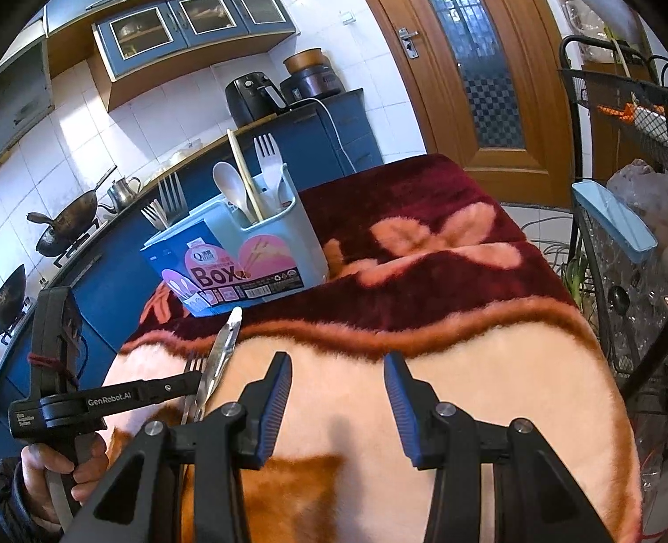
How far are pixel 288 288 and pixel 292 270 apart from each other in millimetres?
22

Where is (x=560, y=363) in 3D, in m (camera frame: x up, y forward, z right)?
(-0.050, 0.108, 0.130)

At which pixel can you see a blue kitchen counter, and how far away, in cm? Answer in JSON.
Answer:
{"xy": [128, 229], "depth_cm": 62.3}

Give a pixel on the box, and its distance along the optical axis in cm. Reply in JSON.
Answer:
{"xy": [246, 257], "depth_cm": 24.1}

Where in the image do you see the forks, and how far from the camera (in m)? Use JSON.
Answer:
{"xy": [194, 363], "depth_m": 0.234}

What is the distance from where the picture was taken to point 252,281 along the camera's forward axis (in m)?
0.260

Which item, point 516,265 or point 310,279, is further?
point 310,279

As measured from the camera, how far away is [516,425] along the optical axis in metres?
0.061

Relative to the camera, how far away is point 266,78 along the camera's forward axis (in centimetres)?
106.3

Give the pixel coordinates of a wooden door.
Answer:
(476, 71)

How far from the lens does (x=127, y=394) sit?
118mm

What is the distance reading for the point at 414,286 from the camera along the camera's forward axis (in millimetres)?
206

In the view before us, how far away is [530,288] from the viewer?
0.157 m

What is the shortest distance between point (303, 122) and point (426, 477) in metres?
1.243

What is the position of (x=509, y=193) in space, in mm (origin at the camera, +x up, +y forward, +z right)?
(428, 1180, 925)

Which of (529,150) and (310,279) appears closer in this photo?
(310,279)

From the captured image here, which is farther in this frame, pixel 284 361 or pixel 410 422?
pixel 284 361

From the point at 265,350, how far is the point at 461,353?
0.498ft

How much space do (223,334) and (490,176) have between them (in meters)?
1.444

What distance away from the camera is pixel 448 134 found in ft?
3.953

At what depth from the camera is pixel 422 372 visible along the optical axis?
0.486ft

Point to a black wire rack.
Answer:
[621, 94]
